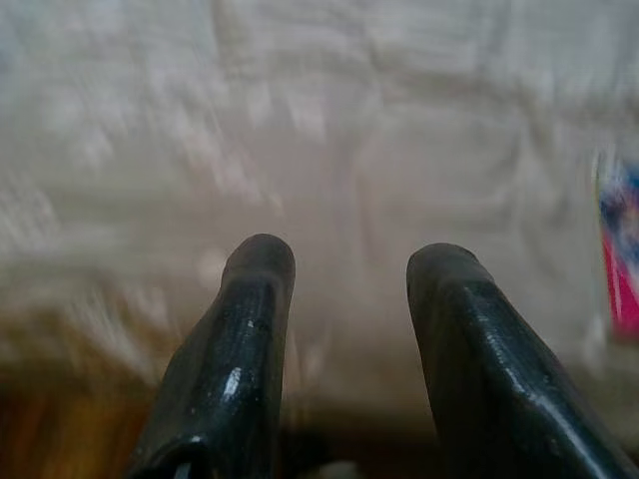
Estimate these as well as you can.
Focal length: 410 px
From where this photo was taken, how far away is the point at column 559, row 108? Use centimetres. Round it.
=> 34
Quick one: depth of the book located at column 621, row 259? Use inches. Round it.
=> 12
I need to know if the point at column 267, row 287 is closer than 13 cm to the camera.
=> yes
